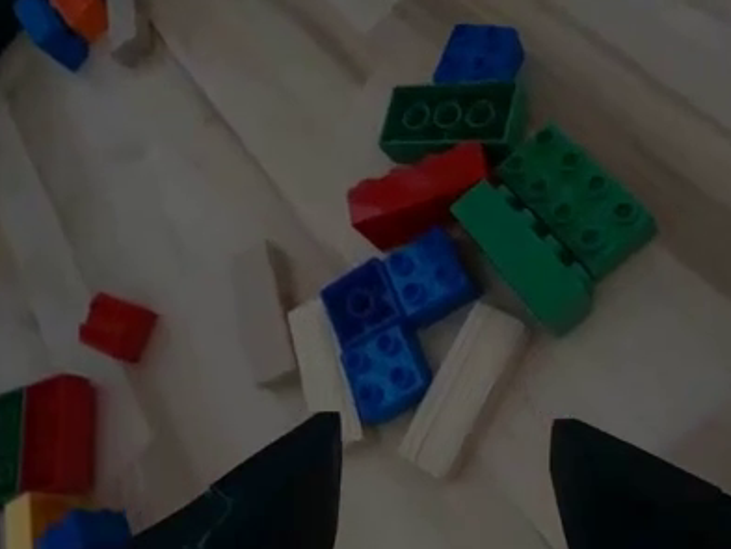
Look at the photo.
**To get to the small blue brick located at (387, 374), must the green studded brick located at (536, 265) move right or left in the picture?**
left

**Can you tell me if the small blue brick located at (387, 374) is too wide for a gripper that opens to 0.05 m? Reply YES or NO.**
NO

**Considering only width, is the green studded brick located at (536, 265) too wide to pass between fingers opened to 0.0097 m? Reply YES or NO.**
YES

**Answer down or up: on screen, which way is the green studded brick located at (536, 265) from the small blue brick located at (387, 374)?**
up

